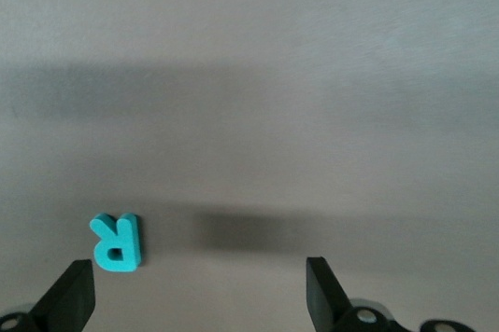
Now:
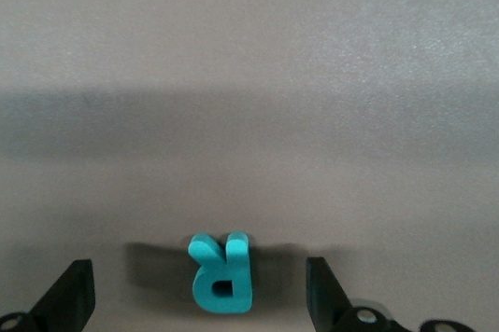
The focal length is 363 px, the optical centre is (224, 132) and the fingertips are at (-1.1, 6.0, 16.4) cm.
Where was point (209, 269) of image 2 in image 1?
[105, 240]
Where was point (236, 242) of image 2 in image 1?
[124, 220]
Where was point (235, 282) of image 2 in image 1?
[124, 249]
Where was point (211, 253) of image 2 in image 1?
[106, 228]
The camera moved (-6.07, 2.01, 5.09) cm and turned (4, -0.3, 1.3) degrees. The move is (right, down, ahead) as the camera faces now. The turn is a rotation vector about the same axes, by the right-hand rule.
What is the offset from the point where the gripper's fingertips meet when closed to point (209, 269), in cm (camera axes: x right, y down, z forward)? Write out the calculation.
In image 1: (105, 240)
Lens distortion: small
Corrected for the turn = (105, 240) rotated by (-4, 0.3, -1.3) degrees = (107, 271)
Shift in x = 107 - 209 = -102 px
Pixels from centre = 107 - 224 = -117 px
Depth = (focal length * move right - pixels from centre * move ahead) / shift = (363 * (-6.07) - (-117) * 5.09) / (-102) = (-2203.41 - (-595.53)) / (-102) = -1607.88 / (-102) = 15.8 cm
Right of the camera = (x - centre x) * depth / focal length = (209 - 224) * 15.8 / 363 = -0.7 cm
Down from the camera = (y - centre y) * depth / focal length = (269 - 132) * 15.8 / 363 = 6.0 cm
From the fingertips = (right, down, depth) - fingertips = (-0.7, 6.0, 15.8) - (-1.1, 6.0, 16.4) = (0.4, 0.0, -0.6) cm
Between the fingers? yes
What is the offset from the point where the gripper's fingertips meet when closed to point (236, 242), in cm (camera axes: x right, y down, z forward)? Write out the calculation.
In image 1: (124, 220)
Lens distortion: small
Corrected for the turn = (124, 220) rotated by (-4, 0.3, -1.3) degrees = (126, 249)
Shift in x = 126 - 236 = -110 px
Pixels from centre = 126 - 224 = -98 px
Depth = (focal length * move right - pixels from centre * move ahead) / shift = (363 * (-6.07) - (-98) * 5.09) / (-110) = (-2203.41 - (-498.82)) / (-110) = -1704.59 / (-110) = 15.5 cm
Right of the camera = (x - centre x) * depth / focal length = (236 - 224) * 15.5 / 363 = 0.5 cm
Down from the camera = (y - centre y) * depth / focal length = (242 - 132) * 15.5 / 363 = 4.7 cm
From the fingertips = (right, down, depth) - fingertips = (0.5, 4.7, 15.5) - (-1.1, 6.0, 16.4) = (1.6, -1.3, -0.9) cm
Between the fingers? maybe
